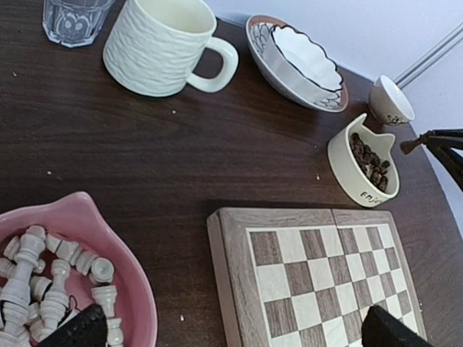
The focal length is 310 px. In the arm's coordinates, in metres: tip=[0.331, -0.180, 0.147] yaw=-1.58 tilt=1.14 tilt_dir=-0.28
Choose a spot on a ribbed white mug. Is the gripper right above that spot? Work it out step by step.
Ribbed white mug: pixel (163, 28)
Where the gripper would land: (152, 340)
Error right in the image ≈ -0.045 m (measured parallel to the ground, though from here the point appears right of the landing spot)
Error up in the image ≈ 0.226 m
Image right, in the arm's axes = (cos(yaw), sin(yaw)) = (cos(-1.58), sin(-1.58)) = (-0.009, -1.000)
Image up, in the arm's axes = (-sin(yaw), cos(yaw)) = (1.000, -0.009)
Move = error right × image right + error up × image up = -0.045 × (-0.009, -1.000) + 0.226 × (1.000, -0.009) = (0.226, 0.043) m
Goal = tip + move = (0.331, -0.180) + (0.226, 0.043) = (0.557, -0.137) m
Distance to move = √(0.226² + 0.043²) = 0.230 m
Lined up (within 0.02 m)? 0.230 ≥ 0.02, so no
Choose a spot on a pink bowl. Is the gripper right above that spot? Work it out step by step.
Pink bowl: pixel (73, 218)
Where the gripper would land: (152, 340)
Error right in the image ≈ -0.061 m
Error up in the image ≈ 0.062 m
Image right, in the arm's axes = (cos(yaw), sin(yaw)) = (cos(-1.58), sin(-1.58)) = (-0.009, -1.000)
Image up, in the arm's axes = (-sin(yaw), cos(yaw)) = (1.000, -0.009)
Move = error right × image right + error up × image up = -0.061 × (-0.009, -1.000) + 0.062 × (1.000, -0.009) = (0.063, 0.060) m
Goal = tip + move = (0.331, -0.180) + (0.063, 0.060) = (0.394, -0.120) m
Distance to move = √(0.063² + 0.060²) = 0.087 m
Lined up (within 0.02 m)? 0.087 ≥ 0.02, so no
